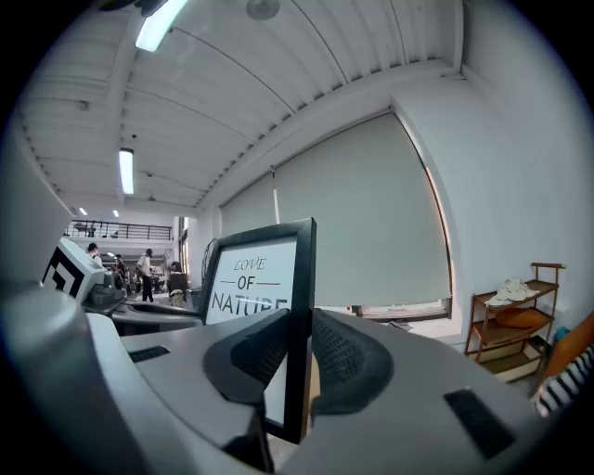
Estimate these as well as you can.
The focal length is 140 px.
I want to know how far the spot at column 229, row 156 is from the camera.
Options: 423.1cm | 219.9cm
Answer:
219.9cm
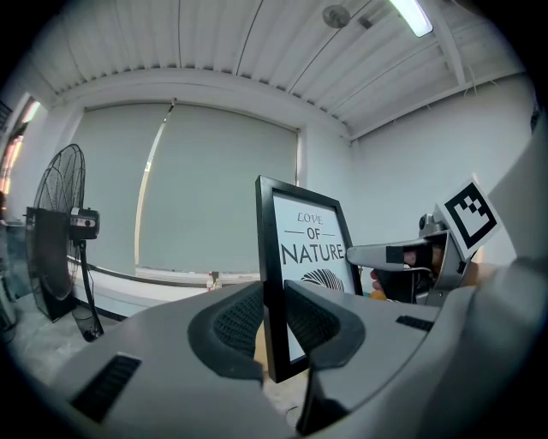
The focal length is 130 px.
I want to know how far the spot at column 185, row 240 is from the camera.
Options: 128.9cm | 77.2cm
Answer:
128.9cm
